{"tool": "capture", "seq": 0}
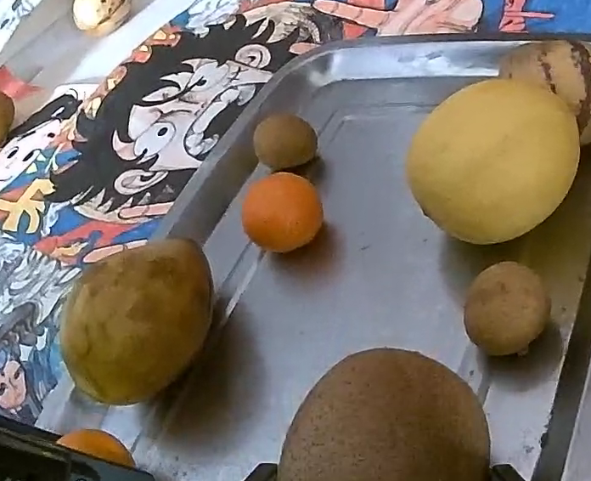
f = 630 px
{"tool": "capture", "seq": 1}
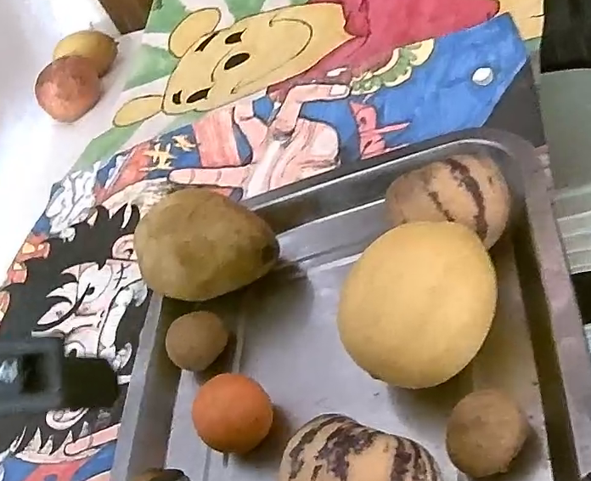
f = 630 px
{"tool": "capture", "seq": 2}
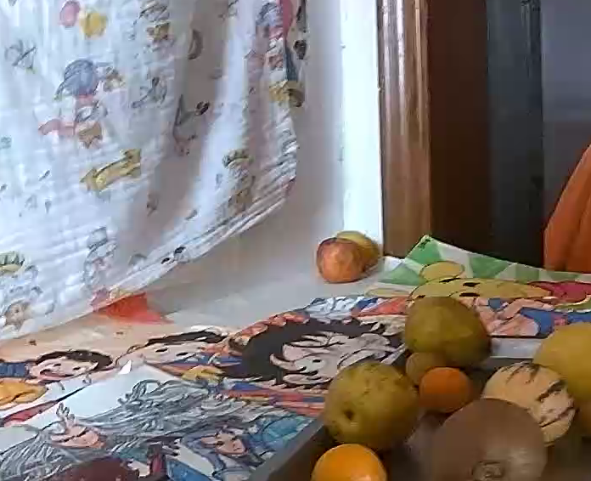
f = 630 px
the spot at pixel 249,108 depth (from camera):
75.4 cm
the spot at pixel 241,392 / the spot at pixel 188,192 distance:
30.7 cm
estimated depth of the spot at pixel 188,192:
70.0 cm
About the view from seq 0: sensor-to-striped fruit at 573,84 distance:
21.2 cm
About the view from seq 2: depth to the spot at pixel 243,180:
74.5 cm
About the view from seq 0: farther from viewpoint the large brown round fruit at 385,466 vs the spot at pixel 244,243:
the spot at pixel 244,243
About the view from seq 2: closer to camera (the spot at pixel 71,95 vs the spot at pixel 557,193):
the spot at pixel 71,95
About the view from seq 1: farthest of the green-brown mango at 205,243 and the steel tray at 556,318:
the green-brown mango
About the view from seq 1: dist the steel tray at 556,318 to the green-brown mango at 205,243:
16.0 cm
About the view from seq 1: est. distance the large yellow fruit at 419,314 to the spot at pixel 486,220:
5.4 cm
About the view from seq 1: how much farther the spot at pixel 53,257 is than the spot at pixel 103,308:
6.1 cm
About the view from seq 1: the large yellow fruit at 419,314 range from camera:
20.8 cm
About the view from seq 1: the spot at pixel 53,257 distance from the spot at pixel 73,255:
2.1 cm
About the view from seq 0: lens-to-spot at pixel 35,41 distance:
53.1 cm
